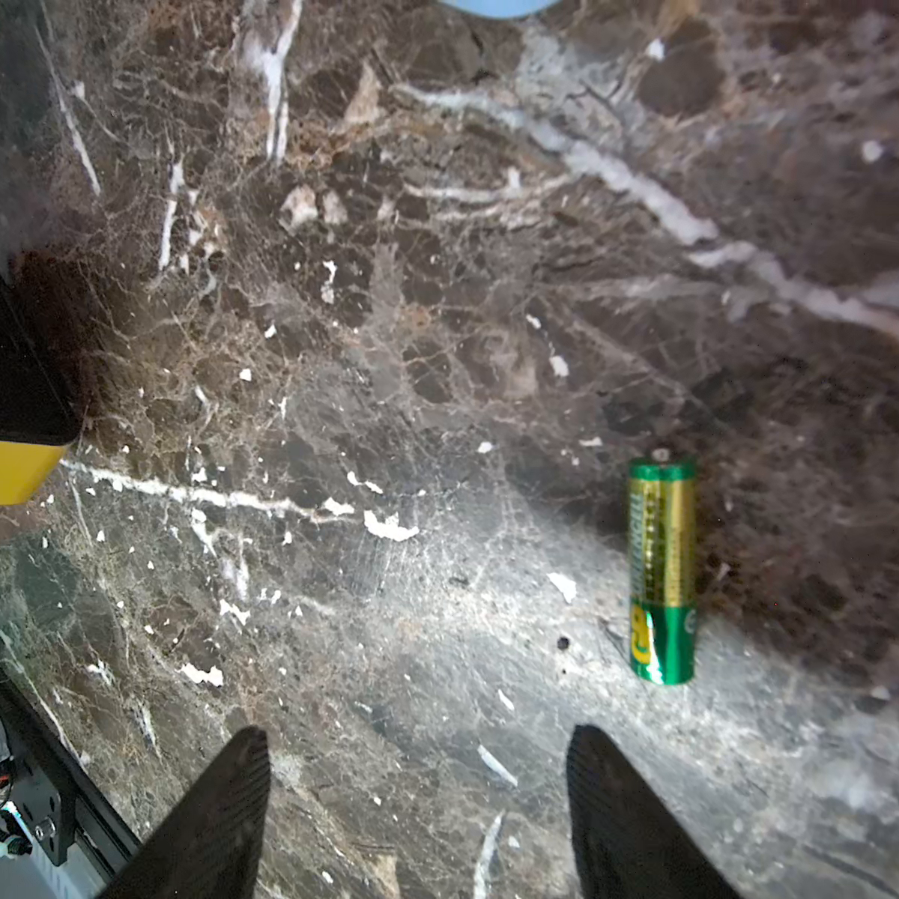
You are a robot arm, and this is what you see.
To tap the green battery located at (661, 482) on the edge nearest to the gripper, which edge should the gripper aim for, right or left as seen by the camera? left
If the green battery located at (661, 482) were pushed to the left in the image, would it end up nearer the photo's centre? yes
